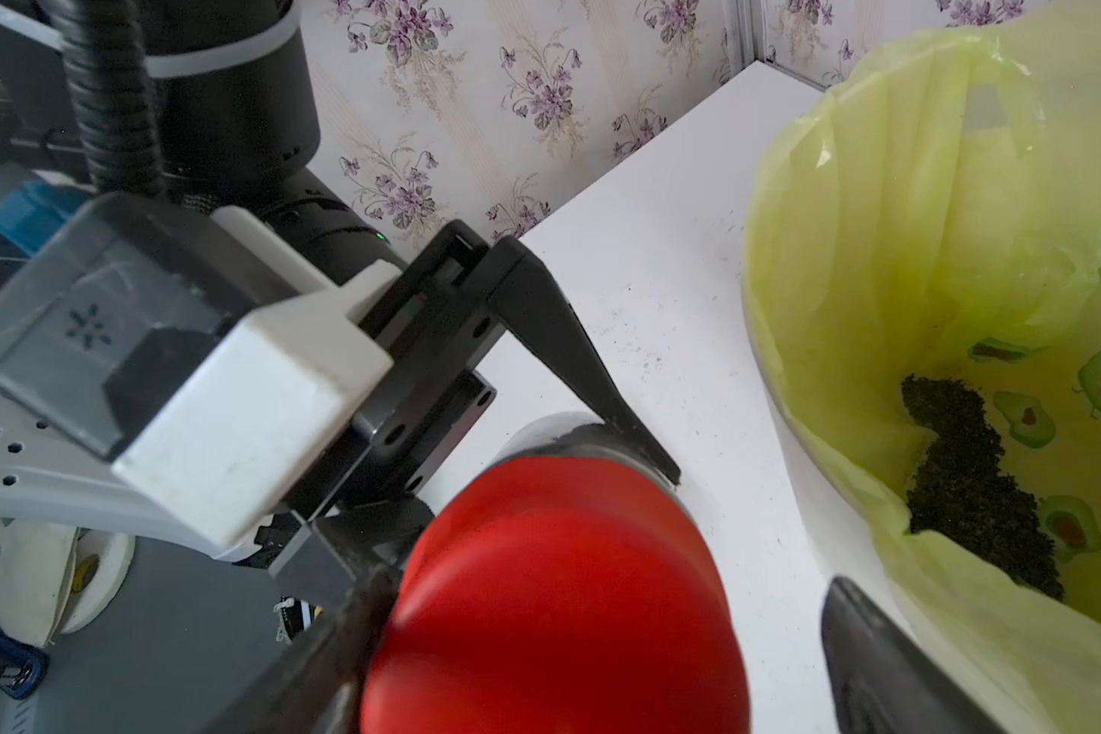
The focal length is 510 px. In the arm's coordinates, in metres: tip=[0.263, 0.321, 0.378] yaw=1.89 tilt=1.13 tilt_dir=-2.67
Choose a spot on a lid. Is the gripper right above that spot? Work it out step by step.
Lid: pixel (562, 612)
Going straight down, the gripper lands at: (603, 606)
Offset right in the image ≈ 0.000 m
Offset up in the image ≈ -0.004 m
Image right, in the arm's axes = (cos(yaw), sin(yaw)) = (cos(1.89), sin(1.89)) = (-0.314, 0.949)
Image up, in the arm's axes = (-sin(yaw), cos(yaw)) = (-0.949, -0.314)
Move = offset right · image right + offset up · image up = 0.000 · (-0.314, 0.949) + (-0.004) · (-0.949, -0.314) = (0.004, 0.001) m
Goal = tip + move = (0.263, 0.321) + (0.004, 0.001) = (0.267, 0.322) m
Distance to move = √(0.004² + 0.001²) = 0.004 m
Lined up (within 0.02 m)? 0.004 < 0.02, so yes
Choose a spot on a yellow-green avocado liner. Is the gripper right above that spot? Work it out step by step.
Yellow-green avocado liner: pixel (969, 180)
Going straight down, the gripper lands at: (603, 606)
Offset right in the image ≈ 0.169 m
Offset up in the image ≈ 0.212 m
Image right, in the arm's axes = (cos(yaw), sin(yaw)) = (cos(1.89), sin(1.89)) = (-0.314, 0.949)
Image up, in the arm's axes = (-sin(yaw), cos(yaw)) = (-0.949, -0.314)
Move = offset right · image right + offset up · image up = 0.169 · (-0.314, 0.949) + 0.212 · (-0.949, -0.314) = (-0.254, 0.094) m
Goal = tip + move = (0.263, 0.321) + (-0.254, 0.094) = (0.009, 0.415) m
Distance to move = √((-0.254)² + 0.094²) = 0.271 m
Lined up (within 0.02 m)? 0.271 ≥ 0.02, so no
